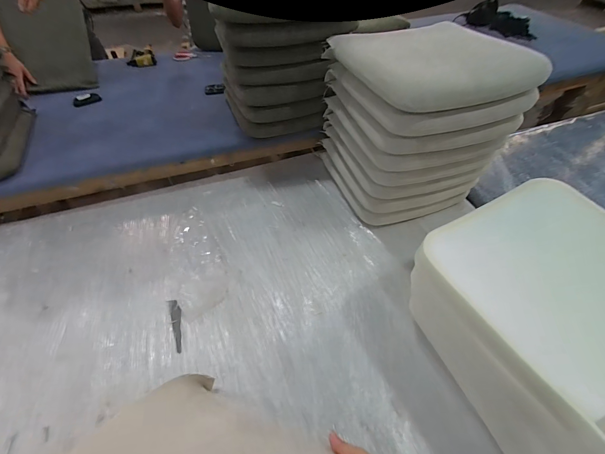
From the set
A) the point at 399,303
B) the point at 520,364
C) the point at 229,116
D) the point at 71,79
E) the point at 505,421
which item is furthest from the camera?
the point at 71,79

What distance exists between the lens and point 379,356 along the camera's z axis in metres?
0.772

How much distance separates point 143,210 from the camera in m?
1.112

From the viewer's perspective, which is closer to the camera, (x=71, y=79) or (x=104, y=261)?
(x=104, y=261)

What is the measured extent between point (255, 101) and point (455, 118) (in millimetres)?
656

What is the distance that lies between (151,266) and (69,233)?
1.160 feet

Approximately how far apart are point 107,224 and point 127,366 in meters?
0.530

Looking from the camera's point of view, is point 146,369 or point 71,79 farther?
point 71,79

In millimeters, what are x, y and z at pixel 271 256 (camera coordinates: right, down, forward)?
(-102, 98, 983)

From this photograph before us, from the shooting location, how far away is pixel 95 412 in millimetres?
695

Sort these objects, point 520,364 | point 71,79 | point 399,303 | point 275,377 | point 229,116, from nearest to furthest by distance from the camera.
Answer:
point 520,364 → point 275,377 → point 399,303 → point 229,116 → point 71,79

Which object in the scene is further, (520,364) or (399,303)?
(399,303)

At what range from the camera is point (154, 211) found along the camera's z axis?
1.098 meters

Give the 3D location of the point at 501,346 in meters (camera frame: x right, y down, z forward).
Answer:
(0.358, 0.214, 0.539)

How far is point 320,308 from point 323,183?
502 millimetres

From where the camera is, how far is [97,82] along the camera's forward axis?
142.5 cm

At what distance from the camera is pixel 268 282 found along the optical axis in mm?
910

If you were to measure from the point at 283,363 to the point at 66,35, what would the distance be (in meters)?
1.690

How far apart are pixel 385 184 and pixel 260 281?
47.3cm

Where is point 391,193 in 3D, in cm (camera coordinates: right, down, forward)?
(27.4, -10.3, 91.9)

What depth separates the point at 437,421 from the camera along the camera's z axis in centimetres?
67.2

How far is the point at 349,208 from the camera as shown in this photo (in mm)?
1089

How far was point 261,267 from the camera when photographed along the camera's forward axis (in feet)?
3.123
